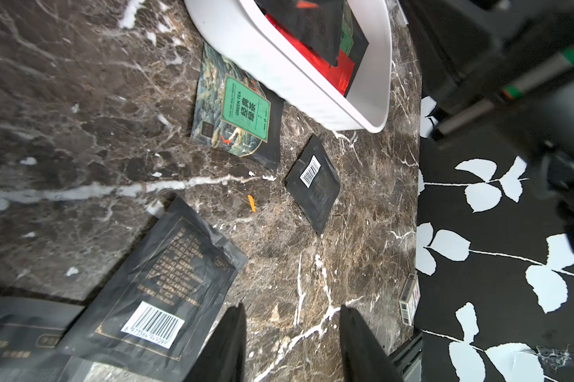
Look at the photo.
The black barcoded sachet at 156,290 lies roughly 104 mm from the fingertips.
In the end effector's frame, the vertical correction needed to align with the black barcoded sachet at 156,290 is 34 mm down.
